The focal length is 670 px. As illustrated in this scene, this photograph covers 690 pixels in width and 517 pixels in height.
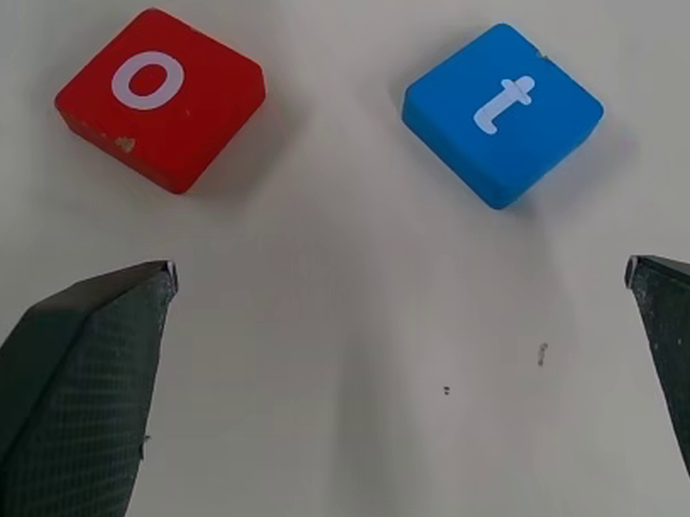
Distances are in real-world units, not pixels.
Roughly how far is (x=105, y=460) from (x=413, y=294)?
73 mm

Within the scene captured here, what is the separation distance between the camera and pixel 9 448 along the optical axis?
59 mm

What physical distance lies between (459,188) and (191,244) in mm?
58

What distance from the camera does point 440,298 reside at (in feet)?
0.444

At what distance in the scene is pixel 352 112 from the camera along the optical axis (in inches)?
5.97

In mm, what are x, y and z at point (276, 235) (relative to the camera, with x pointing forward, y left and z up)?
(140, 14, 5)

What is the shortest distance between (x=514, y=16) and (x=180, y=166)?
0.294 ft

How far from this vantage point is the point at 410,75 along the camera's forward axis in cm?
15.5

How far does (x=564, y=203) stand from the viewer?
143mm

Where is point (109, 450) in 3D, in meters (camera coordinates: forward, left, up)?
(0.079, 0.027, -0.022)

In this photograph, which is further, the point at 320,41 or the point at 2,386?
the point at 320,41

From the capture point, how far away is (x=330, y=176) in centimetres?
14.6

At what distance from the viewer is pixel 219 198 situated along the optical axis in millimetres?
143

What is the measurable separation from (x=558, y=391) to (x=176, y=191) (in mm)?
88

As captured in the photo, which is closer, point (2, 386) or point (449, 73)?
point (2, 386)

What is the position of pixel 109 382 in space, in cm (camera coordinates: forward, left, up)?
(7.9, 2.7, -1.4)

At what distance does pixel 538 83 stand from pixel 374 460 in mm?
85

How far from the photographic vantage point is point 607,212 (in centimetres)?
14.2

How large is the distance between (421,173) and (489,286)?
29 mm

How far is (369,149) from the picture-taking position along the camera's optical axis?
0.486 feet

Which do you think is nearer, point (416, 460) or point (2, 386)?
point (2, 386)
